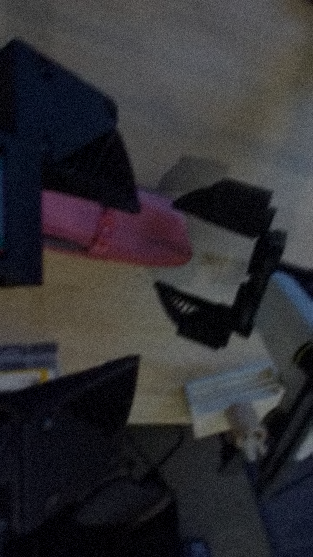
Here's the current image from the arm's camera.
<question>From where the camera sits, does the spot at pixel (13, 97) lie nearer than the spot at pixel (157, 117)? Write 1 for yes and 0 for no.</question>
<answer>1</answer>
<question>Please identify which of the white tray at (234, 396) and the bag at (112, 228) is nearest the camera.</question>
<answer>the bag</answer>
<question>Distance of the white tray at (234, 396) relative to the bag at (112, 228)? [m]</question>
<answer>0.432m</answer>
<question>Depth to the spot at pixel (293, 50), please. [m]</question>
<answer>0.339m</answer>
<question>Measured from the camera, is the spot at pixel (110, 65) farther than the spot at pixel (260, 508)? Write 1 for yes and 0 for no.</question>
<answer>0</answer>
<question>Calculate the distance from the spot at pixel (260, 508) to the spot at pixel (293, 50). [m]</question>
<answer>1.493m</answer>
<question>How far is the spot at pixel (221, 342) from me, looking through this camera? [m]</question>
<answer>0.345m</answer>
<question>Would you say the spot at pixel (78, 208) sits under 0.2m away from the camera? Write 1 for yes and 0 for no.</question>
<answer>0</answer>
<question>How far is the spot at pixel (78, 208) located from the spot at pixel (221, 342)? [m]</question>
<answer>0.206m</answer>
